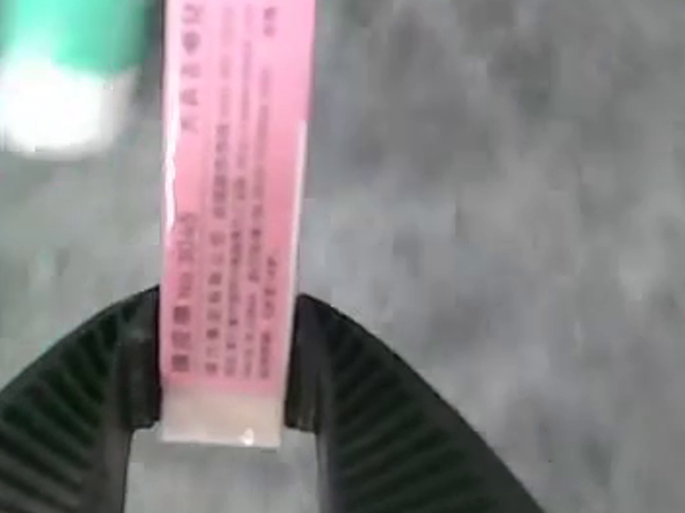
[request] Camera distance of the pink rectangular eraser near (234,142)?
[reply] 10.3 cm.
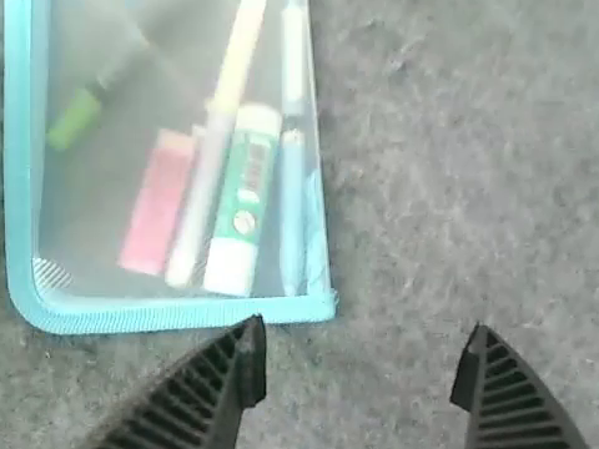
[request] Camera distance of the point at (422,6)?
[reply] 28.5 cm.
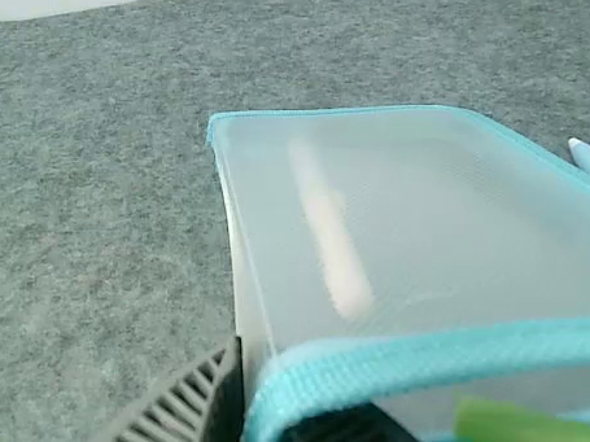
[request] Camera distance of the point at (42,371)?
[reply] 21.0 cm.
